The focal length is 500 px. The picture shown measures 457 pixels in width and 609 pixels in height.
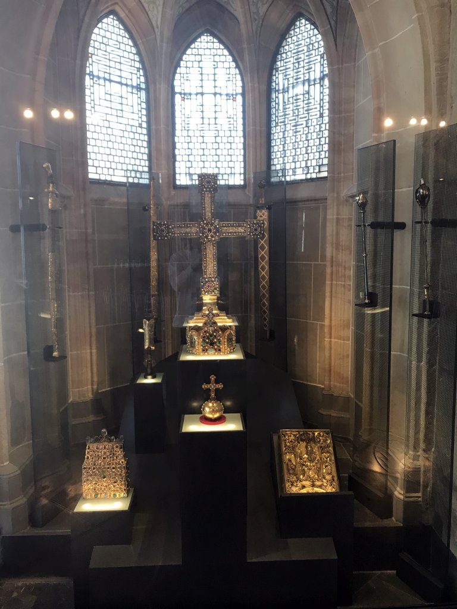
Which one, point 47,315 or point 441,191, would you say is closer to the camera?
point 441,191

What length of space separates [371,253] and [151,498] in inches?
94.4

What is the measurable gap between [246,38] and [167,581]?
221 inches

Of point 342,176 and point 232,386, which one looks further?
point 342,176

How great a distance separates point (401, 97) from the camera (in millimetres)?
3617

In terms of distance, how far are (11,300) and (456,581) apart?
340 centimetres

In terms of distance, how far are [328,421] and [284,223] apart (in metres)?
2.21

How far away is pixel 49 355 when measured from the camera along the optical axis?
12.5 feet

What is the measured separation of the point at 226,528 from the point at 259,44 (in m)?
5.32

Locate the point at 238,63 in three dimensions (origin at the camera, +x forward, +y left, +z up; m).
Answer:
(6.16, -0.12, 2.95)

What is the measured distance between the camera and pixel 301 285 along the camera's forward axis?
5840 millimetres

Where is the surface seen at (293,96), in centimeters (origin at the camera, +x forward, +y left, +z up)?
(585, -76, 243)

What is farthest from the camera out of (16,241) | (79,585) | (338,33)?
(338,33)

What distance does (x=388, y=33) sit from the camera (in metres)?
3.68

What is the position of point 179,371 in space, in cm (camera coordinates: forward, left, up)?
(357, 35, -48)

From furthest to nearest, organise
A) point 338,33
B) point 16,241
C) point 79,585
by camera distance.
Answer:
point 338,33, point 16,241, point 79,585

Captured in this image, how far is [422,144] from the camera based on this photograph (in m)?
3.24

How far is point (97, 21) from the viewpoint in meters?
5.44

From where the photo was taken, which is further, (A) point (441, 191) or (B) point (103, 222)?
(B) point (103, 222)

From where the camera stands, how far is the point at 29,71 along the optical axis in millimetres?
3707

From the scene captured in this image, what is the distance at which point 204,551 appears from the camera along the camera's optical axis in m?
2.90

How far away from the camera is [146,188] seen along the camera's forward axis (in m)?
5.16

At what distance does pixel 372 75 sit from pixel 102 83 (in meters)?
3.17
